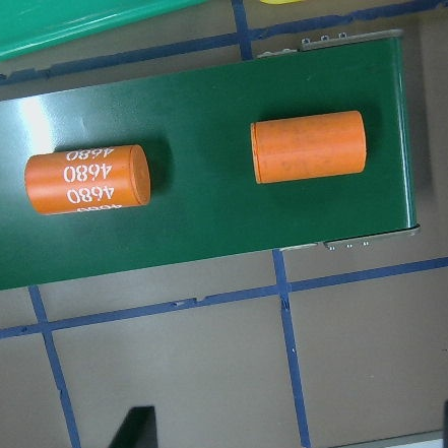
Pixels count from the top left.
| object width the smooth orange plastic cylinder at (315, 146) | 1.7 inches |
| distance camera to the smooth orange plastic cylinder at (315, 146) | 13.6 inches |
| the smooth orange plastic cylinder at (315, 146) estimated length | 3.3 inches |
